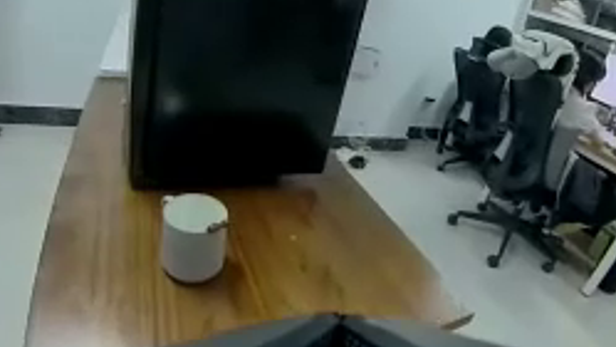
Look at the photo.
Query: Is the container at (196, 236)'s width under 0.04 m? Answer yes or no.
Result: No
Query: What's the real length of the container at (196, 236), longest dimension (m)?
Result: Roughly 0.116 m
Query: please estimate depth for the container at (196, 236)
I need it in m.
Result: Roughly 0.426 m
